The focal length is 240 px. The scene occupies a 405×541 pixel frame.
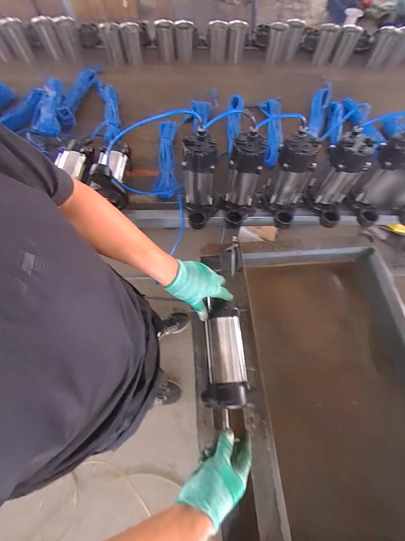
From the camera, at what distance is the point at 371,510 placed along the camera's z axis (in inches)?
23.06

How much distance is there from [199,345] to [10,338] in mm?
464

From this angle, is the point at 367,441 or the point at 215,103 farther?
the point at 215,103

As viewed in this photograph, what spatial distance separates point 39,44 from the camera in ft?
3.424

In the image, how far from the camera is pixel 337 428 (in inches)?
27.59

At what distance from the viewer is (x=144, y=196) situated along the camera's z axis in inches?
30.33

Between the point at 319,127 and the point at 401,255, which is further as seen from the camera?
the point at 401,255

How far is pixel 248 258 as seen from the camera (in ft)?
2.412

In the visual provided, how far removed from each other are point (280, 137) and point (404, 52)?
2.891 feet

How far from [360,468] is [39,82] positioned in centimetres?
187.1

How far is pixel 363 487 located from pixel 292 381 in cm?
25.9

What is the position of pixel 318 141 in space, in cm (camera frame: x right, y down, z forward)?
(29.7, -33.2, 57.2)

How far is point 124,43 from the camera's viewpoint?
97.6 centimetres

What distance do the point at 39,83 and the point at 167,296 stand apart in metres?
1.245

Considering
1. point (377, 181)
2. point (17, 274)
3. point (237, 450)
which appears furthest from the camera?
point (377, 181)

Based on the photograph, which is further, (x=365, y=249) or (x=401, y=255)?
(x=401, y=255)

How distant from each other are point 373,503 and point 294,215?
75.1 cm

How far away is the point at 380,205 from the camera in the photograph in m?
0.722

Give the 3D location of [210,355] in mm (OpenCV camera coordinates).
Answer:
(18, 182, 537)

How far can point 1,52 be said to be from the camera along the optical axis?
3.343ft

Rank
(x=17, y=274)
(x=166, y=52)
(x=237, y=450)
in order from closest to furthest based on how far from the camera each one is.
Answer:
(x=17, y=274)
(x=237, y=450)
(x=166, y=52)

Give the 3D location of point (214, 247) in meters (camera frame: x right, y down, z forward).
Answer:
(0.037, -0.076, 0.717)

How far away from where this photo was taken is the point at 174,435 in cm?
121.7
